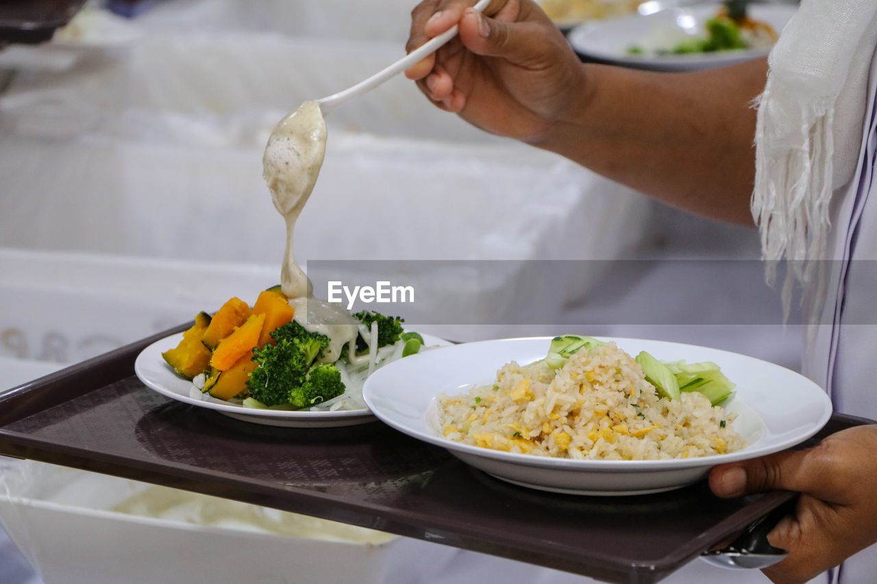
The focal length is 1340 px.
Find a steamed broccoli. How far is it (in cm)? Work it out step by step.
Position in the image: (284, 364)
Endpoints: (257, 400), (309, 331)
Size in pixels = √((309 − 257)² + (400 − 331)²) = 86 px
Physical size ≈ 4.9 cm
Distance from the camera = focal length × physical size / size in pixels = 1340 × 4.9 / 86 = 76.3 cm
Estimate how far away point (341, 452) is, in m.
0.730
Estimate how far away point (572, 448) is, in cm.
66.7
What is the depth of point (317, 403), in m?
0.762
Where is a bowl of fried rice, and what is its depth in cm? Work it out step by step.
Position in the image: (595, 411)
Endpoints: (366, 400), (823, 422)
Size in pixels = √((823 − 366)² + (422 − 400)²) = 458 px
Physical size ≈ 23.9 cm
Distance from the camera = focal length × physical size / size in pixels = 1340 × 23.9 / 458 = 69.9 cm
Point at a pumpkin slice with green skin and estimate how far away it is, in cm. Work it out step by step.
Position in the image: (190, 350)
Endpoints: (181, 374), (205, 312)
Size in pixels = √((205 − 181)² + (374 − 312)²) = 66 px
Physical size ≈ 4.0 cm
Distance from the camera = focal length × physical size / size in pixels = 1340 × 4.0 / 66 = 81.2 cm
